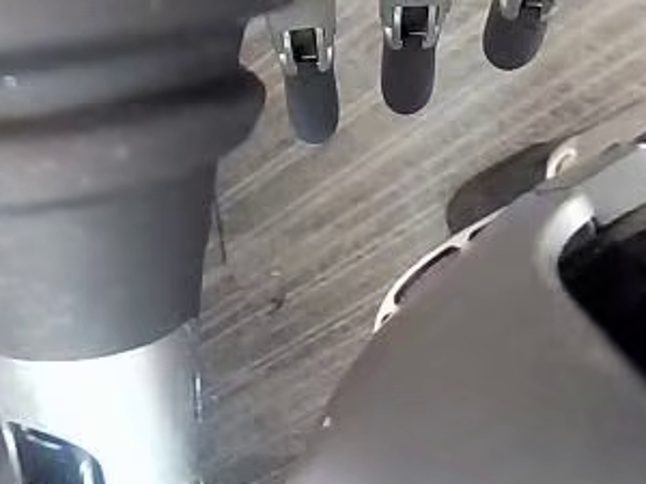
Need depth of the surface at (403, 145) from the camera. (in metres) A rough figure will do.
0.65
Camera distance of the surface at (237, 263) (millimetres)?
678
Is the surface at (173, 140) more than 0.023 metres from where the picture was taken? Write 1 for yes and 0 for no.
1
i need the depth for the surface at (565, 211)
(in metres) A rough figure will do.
0.10
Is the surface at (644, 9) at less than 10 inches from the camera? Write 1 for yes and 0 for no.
0
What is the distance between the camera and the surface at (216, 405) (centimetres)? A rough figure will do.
68
